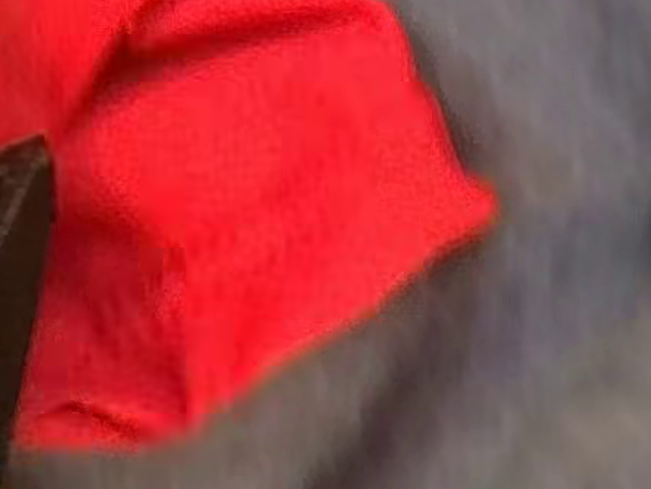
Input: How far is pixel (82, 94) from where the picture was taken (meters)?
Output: 0.120
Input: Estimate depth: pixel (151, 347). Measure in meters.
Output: 0.129
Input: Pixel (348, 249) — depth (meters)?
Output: 0.123
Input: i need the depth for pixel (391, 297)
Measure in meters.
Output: 0.139
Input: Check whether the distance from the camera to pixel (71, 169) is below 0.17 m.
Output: Yes.
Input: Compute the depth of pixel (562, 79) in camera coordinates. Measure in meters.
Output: 0.134
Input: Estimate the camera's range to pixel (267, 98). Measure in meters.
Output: 0.122
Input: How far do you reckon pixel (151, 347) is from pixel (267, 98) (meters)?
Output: 0.037
